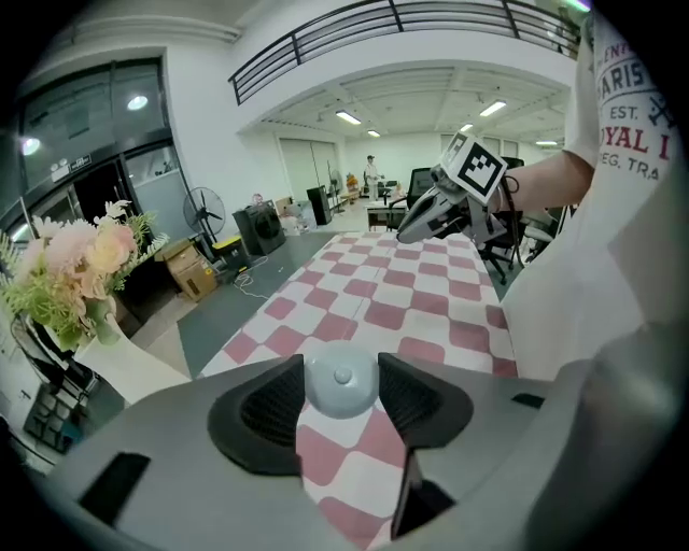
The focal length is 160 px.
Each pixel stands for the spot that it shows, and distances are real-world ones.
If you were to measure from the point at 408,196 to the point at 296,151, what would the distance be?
3837mm

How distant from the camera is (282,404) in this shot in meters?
0.062

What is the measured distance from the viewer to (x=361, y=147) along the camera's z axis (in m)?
5.147

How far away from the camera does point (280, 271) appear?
2.173m

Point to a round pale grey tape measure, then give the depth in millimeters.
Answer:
(340, 380), 89 millimeters

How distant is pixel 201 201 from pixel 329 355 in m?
3.084

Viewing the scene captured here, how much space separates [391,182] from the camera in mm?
5303

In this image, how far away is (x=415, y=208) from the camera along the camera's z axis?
10.27 inches

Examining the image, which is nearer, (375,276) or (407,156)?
(375,276)

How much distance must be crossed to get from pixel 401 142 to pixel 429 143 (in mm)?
978

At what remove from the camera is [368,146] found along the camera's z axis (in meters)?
5.044

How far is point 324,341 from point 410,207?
6.299ft

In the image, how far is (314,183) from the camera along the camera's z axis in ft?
15.296

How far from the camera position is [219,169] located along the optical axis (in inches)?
85.18

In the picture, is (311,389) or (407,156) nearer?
(311,389)

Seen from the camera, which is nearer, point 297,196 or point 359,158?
point 297,196

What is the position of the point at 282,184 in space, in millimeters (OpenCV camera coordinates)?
(-1422, -2275, 3583)

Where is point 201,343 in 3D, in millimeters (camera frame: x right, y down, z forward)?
(-1391, 682, 1272)
